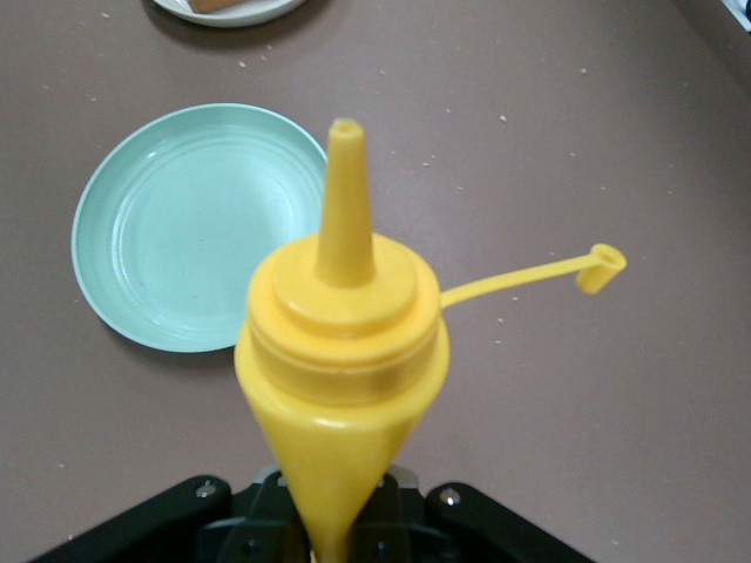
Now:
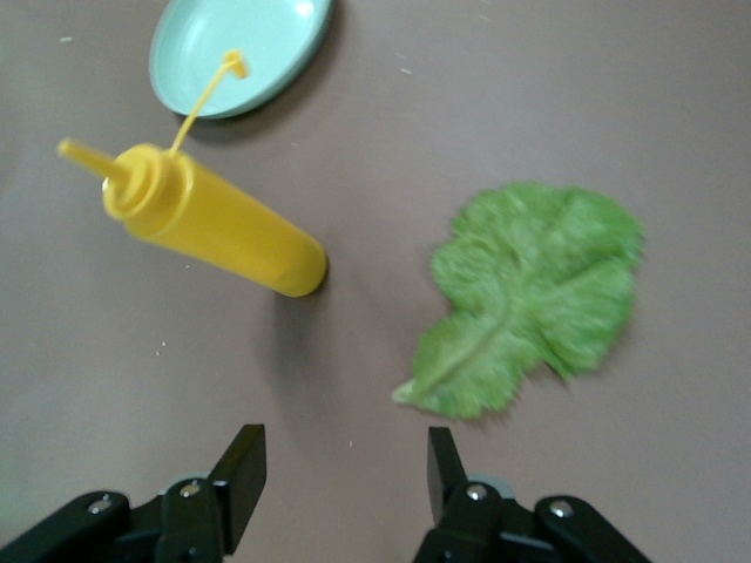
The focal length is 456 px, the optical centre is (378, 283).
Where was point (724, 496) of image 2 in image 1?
out of view
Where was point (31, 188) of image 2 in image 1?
out of view
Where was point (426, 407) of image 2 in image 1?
out of view
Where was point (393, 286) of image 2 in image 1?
out of view
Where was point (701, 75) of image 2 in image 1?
[681, 505]
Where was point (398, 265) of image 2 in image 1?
out of view
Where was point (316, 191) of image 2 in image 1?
hidden
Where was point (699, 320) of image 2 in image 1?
out of view
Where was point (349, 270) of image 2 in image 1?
out of view
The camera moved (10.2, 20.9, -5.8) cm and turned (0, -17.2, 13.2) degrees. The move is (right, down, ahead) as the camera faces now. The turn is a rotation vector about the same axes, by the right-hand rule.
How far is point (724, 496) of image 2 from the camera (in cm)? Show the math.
Same point in image 1: out of view, so can't triangulate
Depth by eye: about 21.7 cm
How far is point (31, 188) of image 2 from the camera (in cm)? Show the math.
Same point in image 1: out of view, so can't triangulate
Depth by eye: about 52.0 cm
